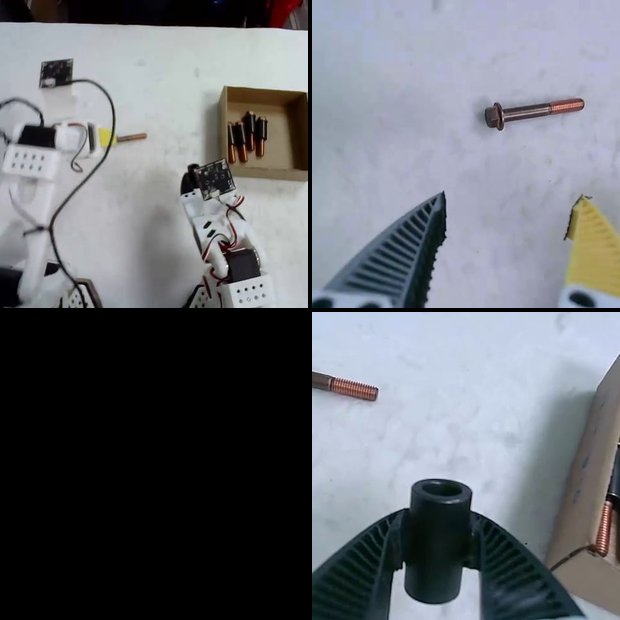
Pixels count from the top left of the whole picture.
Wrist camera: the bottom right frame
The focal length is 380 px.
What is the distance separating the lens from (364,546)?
10.8 cm

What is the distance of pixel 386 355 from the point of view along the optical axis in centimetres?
26.2

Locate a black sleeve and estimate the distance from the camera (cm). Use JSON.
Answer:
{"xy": [439, 538], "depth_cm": 12.2}

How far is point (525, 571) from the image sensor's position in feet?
0.323

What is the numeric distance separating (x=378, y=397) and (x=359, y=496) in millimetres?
72

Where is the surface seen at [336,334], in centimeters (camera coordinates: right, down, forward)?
(-9.2, -9.4, 26.7)

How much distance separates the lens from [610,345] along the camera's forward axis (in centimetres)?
30.4

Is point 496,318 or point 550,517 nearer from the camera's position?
point 550,517

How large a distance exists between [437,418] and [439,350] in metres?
0.065

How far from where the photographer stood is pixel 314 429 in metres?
0.220

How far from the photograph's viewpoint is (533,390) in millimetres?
265

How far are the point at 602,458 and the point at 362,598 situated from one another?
5.31 inches

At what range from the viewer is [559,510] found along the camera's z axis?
215 millimetres

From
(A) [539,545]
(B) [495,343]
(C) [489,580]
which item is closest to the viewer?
(C) [489,580]

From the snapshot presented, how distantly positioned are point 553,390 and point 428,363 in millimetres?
90

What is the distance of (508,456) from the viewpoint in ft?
0.758

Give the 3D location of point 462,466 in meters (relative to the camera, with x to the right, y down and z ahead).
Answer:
(-0.002, 0.000, 0.222)

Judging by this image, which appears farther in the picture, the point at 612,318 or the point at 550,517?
the point at 612,318
